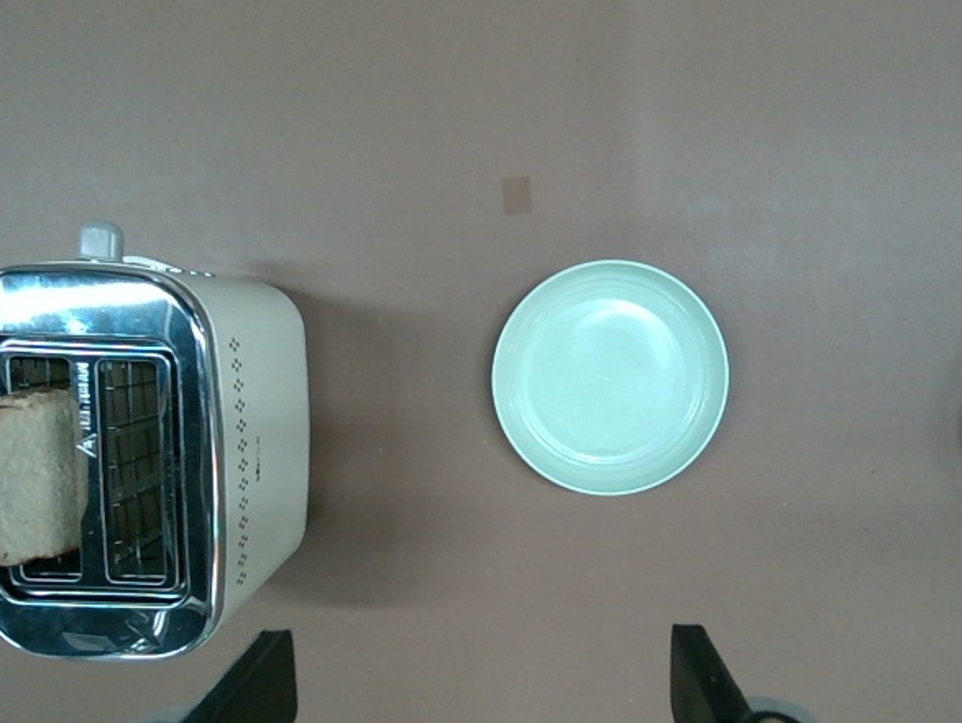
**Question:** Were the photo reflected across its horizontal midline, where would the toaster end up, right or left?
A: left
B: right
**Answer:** A: left

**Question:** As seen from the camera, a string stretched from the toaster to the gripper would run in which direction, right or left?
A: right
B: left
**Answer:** A: right

